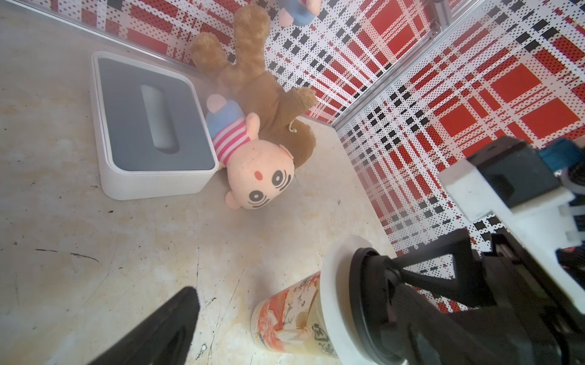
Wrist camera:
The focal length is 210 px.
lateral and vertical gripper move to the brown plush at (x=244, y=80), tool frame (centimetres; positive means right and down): -8.8, -7.3
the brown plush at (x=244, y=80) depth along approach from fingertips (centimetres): 32.7
